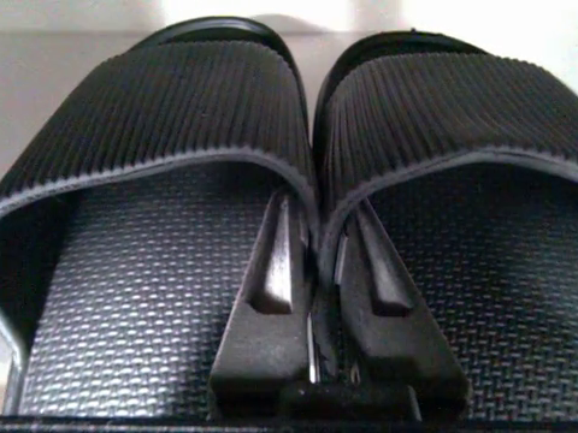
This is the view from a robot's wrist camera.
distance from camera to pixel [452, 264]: 17.6 cm
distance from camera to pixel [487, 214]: 18.5 cm
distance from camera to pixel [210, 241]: 18.3 cm
